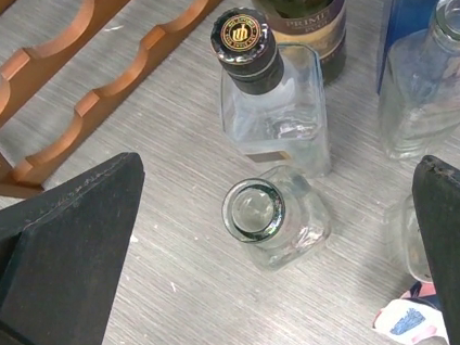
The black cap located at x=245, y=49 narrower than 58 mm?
yes
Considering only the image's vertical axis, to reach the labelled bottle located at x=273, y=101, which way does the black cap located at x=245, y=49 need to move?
down
